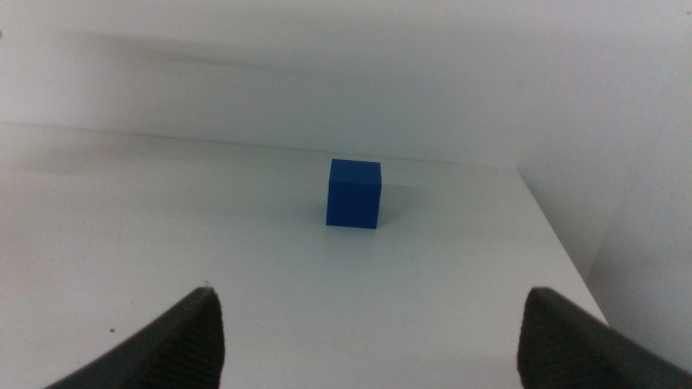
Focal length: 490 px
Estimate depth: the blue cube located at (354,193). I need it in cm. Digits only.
46.7
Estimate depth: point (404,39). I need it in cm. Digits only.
57.6
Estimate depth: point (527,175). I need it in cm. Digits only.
65.4
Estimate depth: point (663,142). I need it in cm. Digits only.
57.3
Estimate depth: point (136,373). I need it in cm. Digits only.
7.7
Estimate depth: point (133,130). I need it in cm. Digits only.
64.4
